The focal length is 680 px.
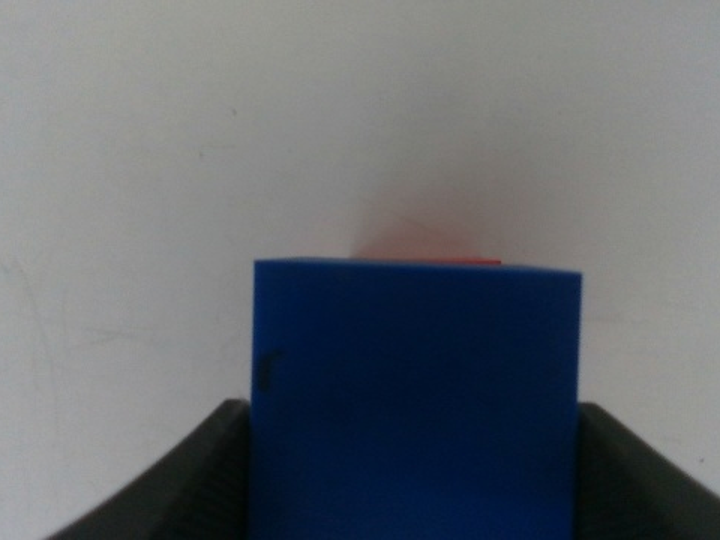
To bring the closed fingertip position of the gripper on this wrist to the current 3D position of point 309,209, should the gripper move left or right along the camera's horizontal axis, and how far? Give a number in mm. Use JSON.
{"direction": "left", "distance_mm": 25}

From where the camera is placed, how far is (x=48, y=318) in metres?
0.245

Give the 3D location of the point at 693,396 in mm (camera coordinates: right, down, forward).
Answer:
(119, 45, 243)

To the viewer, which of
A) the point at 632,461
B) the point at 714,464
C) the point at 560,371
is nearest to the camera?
the point at 632,461

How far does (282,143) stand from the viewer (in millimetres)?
245

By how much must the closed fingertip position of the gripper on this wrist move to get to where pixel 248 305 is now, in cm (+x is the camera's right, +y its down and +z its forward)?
(-4.8, -2.0, 12.6)

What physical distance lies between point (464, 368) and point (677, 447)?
0.174 meters

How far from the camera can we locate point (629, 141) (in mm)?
245

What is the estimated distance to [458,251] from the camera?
9.62 inches

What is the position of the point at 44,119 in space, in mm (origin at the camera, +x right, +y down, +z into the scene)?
(-114, -54, 246)

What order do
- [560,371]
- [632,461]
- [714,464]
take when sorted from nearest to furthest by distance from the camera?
1. [632,461]
2. [560,371]
3. [714,464]

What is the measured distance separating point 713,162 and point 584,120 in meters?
0.048

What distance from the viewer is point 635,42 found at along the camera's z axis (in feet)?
0.805

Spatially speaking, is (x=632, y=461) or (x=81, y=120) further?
(x=81, y=120)

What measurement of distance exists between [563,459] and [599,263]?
15.0cm

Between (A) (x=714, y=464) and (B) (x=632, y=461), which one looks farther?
(A) (x=714, y=464)

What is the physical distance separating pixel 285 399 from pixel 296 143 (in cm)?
15.3

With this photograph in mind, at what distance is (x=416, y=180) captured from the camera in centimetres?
24.5

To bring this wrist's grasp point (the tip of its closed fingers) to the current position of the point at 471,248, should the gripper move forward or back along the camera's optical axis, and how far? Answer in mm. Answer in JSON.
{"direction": "forward", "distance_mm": 126}

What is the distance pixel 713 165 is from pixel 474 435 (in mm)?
186

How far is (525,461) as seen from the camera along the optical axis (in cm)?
10.7

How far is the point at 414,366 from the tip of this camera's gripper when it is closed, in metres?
0.021

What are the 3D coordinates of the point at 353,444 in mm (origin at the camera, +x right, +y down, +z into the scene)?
(-1, 28, 108)

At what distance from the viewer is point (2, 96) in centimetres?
24.6

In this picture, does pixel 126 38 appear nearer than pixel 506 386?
No

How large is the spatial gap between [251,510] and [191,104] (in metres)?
0.175

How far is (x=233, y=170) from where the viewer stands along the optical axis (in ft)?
0.805
